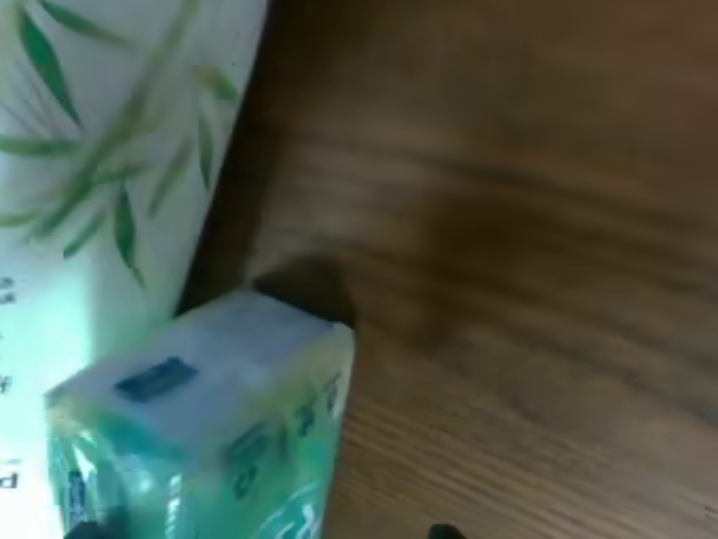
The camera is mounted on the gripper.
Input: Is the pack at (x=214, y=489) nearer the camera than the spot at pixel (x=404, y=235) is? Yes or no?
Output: yes
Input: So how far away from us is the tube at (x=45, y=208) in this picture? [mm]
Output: 92 mm from the camera.
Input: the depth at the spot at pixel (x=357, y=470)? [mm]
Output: Its depth is about 133 mm.
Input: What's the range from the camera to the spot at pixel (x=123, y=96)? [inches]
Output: Looks like 3.5 in.
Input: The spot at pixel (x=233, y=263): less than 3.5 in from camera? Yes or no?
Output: no
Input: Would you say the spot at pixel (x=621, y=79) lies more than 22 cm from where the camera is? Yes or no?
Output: no
